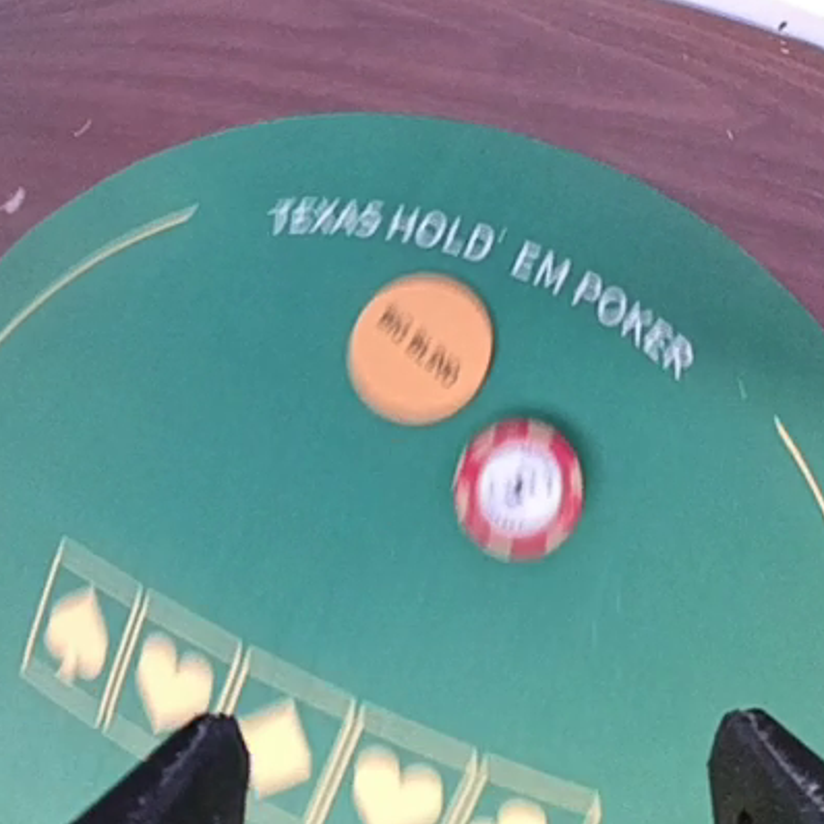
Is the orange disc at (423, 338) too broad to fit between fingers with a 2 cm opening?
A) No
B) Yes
B)
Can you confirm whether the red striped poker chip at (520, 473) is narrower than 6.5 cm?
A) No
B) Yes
B)
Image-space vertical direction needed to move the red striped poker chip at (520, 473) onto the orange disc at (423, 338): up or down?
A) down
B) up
B)
